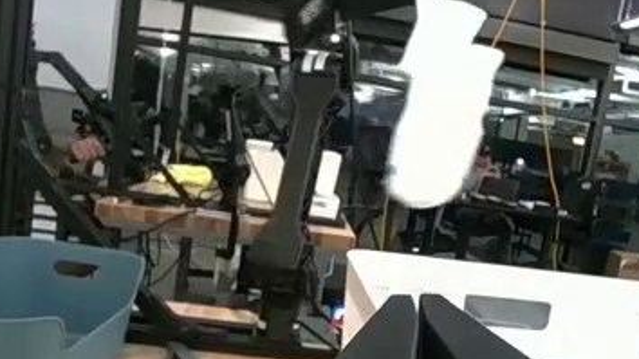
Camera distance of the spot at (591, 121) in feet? 16.0 feet
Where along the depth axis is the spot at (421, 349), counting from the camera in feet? 0.3 feet
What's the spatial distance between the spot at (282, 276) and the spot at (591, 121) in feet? 15.7 feet
